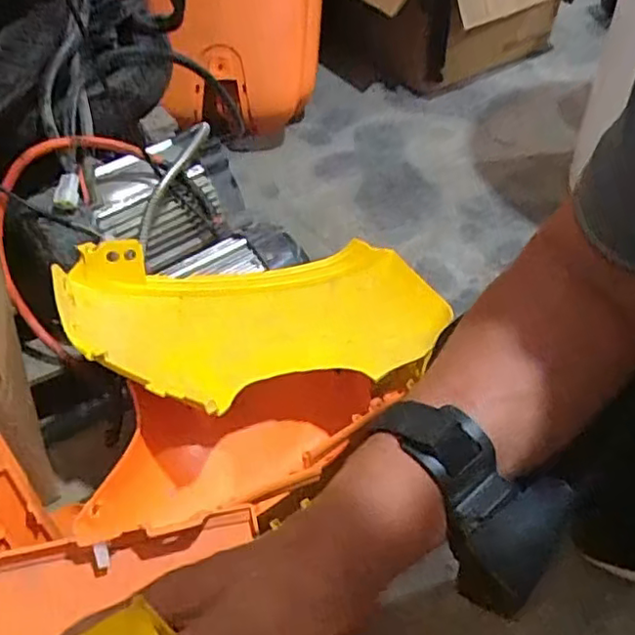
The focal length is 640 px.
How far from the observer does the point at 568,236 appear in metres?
0.353

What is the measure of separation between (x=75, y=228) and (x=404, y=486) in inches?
20.06

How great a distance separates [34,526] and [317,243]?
0.615 metres

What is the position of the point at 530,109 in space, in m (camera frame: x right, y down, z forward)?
(0.417, -0.406, 1.242)

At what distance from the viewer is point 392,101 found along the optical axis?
1.266 metres

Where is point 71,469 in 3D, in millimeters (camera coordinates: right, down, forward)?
(-247, 153, 638)

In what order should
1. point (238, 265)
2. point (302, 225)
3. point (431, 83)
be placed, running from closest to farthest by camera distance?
point (238, 265), point (302, 225), point (431, 83)

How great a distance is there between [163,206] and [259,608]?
1.806 feet

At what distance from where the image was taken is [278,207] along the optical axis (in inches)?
39.69

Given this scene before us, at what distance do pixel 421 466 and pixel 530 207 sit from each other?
0.855 meters

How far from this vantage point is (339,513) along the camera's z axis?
275 mm

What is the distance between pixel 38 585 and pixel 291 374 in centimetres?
23.6

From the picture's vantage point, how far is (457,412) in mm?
313

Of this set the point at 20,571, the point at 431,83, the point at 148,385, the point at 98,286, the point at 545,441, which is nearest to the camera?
the point at 545,441

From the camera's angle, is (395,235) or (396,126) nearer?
(395,235)

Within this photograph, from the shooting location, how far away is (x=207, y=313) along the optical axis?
609 mm

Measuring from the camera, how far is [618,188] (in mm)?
307

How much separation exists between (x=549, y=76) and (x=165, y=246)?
102.1cm

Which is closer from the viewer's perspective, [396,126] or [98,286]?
[98,286]

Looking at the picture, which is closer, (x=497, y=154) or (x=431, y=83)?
(x=497, y=154)

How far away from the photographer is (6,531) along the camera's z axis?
447mm

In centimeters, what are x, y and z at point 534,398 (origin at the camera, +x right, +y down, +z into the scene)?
(11.0, 4.1, 32.2)

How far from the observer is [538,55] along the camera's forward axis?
1.406 metres
